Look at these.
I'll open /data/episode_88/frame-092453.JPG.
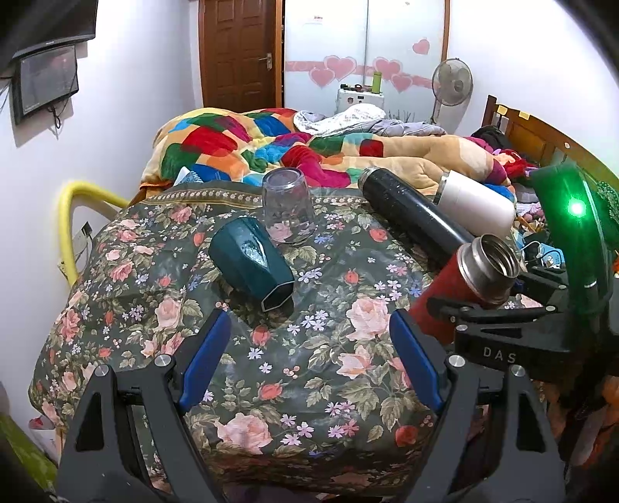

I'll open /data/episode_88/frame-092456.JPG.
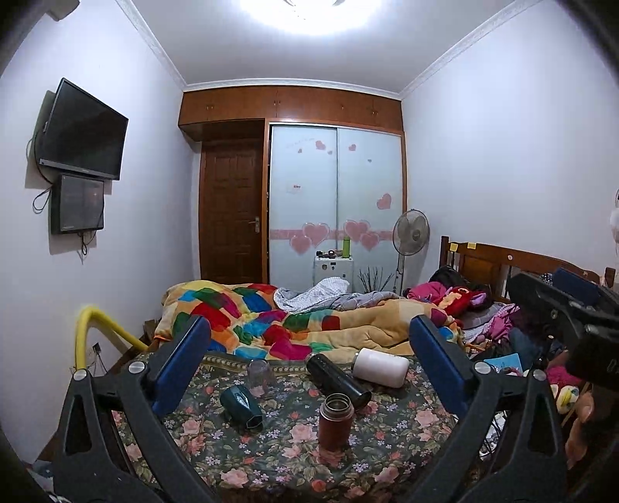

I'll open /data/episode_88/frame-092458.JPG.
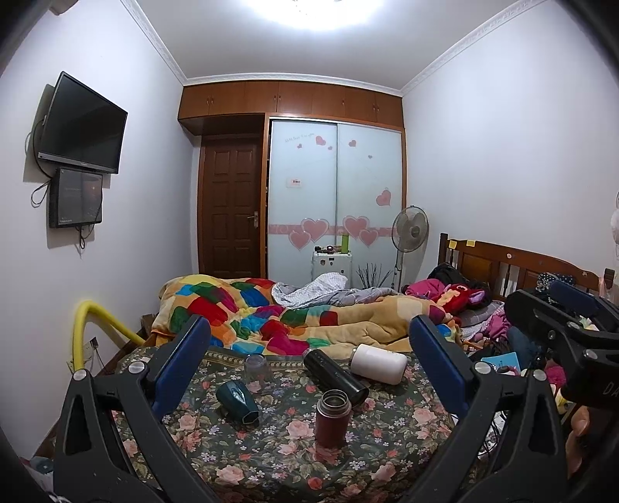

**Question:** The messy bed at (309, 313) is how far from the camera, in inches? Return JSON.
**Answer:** {"estimate_in": 41.4}

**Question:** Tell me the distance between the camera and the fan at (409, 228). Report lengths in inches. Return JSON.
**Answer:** {"estimate_in": 76.9}

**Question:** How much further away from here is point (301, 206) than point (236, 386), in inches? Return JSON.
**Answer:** {"estimate_in": 76.3}

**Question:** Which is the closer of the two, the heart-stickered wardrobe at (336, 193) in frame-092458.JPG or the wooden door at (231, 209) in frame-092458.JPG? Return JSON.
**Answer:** {"estimate": "heart-stickered wardrobe"}

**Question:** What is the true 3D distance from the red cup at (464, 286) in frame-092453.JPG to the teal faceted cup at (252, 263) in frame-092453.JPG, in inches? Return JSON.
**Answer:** {"estimate_in": 7.1}

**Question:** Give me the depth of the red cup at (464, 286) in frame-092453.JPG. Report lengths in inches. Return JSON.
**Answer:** {"estimate_in": 5.5}

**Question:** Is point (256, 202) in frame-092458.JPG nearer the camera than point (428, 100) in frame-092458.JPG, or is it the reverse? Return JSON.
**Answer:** {"estimate": "point (428, 100) in frame-092458.JPG"}

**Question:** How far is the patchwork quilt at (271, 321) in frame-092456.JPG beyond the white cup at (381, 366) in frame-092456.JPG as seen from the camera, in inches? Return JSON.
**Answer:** {"estimate_in": 21.1}

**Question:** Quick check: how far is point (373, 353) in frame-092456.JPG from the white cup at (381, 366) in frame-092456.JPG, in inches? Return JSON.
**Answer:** {"estimate_in": 1.7}

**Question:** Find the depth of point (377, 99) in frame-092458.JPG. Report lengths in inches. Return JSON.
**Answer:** {"estimate_in": 88.7}

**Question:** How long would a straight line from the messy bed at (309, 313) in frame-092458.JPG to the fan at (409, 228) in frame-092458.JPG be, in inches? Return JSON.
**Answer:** {"estimate_in": 52.8}

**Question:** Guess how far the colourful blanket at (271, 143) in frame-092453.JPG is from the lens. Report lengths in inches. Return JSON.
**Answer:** {"estimate_in": 31.5}

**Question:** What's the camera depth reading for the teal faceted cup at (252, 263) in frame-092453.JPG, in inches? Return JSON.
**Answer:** {"estimate_in": 8.6}

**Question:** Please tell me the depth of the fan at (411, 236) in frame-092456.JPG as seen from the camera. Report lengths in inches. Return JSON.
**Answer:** {"estimate_in": 77.1}

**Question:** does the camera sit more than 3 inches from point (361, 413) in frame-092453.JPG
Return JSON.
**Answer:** {"estimate": true}

